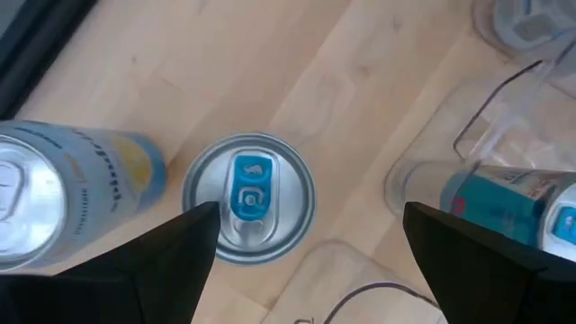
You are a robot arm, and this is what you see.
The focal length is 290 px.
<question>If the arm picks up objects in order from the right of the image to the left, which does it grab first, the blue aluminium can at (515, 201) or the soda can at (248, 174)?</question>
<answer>the blue aluminium can</answer>
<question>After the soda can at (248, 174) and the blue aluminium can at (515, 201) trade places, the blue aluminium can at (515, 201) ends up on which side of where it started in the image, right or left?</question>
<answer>left</answer>
